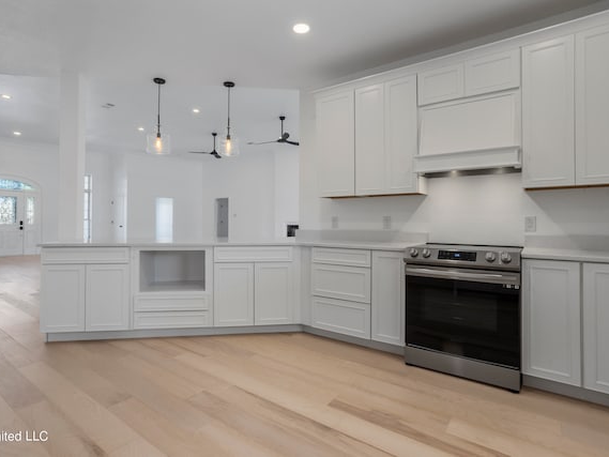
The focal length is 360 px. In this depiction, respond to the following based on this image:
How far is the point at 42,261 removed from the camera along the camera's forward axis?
10.8 feet

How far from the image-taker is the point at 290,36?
3057 millimetres

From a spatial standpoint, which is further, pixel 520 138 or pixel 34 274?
pixel 34 274

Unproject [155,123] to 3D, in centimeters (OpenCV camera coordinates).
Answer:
(-309, -218, 737)

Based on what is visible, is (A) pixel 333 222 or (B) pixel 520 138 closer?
(B) pixel 520 138

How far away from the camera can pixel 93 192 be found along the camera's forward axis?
428 inches

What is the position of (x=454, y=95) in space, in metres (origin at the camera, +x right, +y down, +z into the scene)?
(1.19, -1.06, 2.88)

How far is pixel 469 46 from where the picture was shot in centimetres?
317

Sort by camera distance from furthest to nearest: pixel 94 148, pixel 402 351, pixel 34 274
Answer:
1. pixel 94 148
2. pixel 34 274
3. pixel 402 351

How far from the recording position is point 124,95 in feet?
18.6

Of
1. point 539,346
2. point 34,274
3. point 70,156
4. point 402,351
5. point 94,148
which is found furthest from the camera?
point 94,148

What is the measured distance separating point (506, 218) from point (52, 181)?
38.0 feet

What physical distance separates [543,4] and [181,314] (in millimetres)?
3925

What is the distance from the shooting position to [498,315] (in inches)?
98.0

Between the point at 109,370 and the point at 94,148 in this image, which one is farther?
the point at 94,148

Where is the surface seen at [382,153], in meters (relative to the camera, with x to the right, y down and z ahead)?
(0.70, -0.68, 3.25)

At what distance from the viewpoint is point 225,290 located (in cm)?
353

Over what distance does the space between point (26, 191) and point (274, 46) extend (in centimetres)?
1001

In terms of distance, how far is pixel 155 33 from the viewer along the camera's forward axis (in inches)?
118

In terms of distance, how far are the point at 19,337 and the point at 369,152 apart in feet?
12.2

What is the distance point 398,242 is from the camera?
346 cm

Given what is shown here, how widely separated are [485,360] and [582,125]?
67.0 inches

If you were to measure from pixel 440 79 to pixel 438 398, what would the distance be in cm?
240
